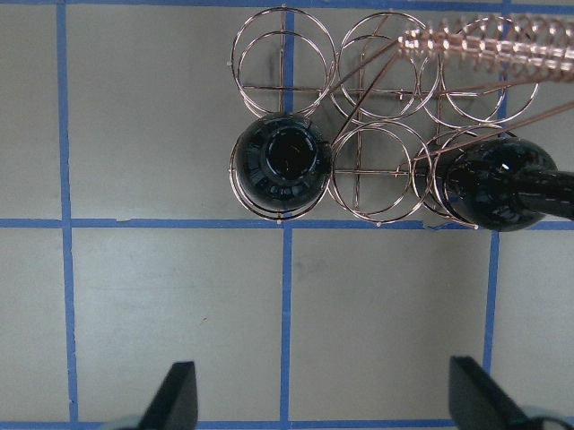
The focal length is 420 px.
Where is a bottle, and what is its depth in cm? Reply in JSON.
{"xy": [265, 147], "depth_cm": 28.4}
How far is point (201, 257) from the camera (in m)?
0.469
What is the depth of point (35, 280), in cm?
46.6
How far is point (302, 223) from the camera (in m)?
0.468
